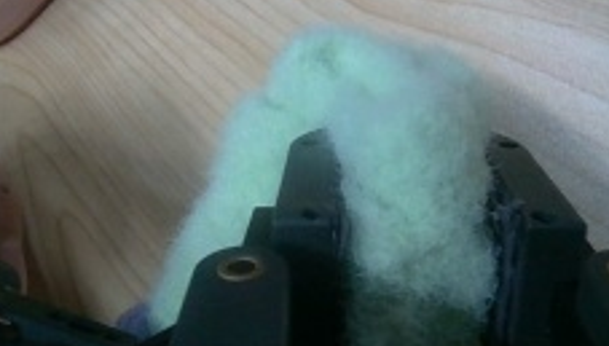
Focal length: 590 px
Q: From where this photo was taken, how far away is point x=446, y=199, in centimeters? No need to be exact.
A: 8
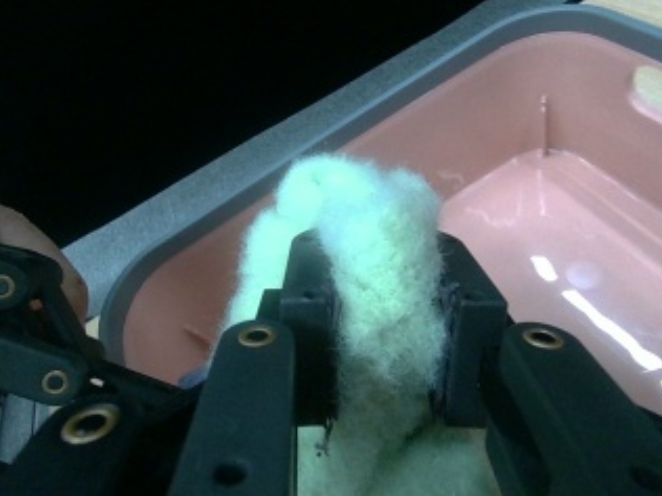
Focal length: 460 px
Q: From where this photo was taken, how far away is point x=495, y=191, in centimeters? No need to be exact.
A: 27
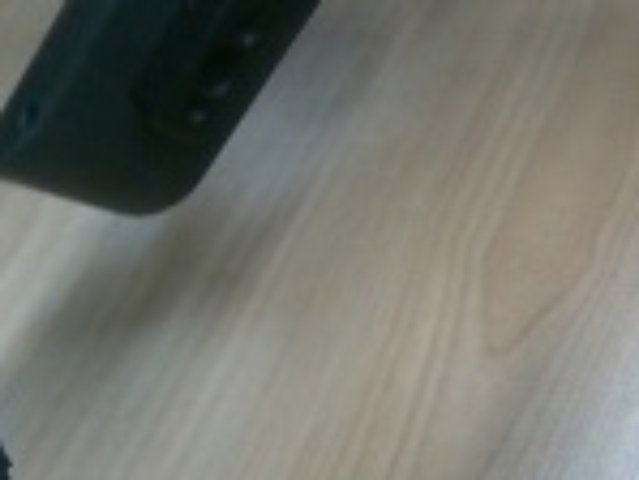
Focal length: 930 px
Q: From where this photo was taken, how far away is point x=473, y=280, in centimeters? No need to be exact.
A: 21
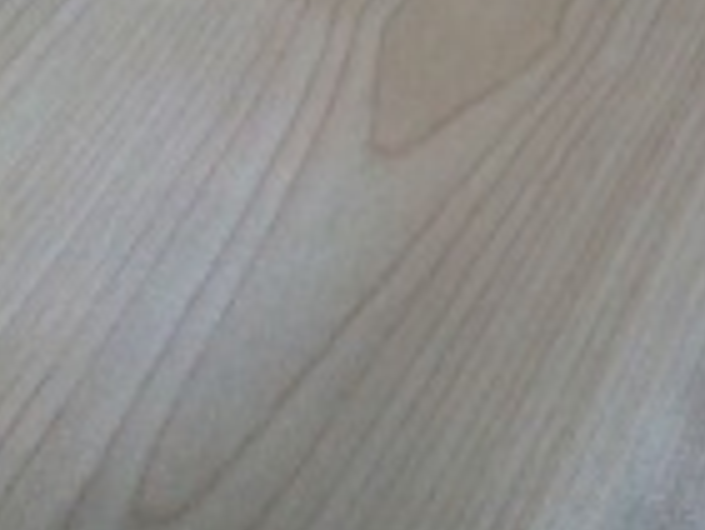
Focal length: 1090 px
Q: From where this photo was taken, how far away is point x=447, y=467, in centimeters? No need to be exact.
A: 12
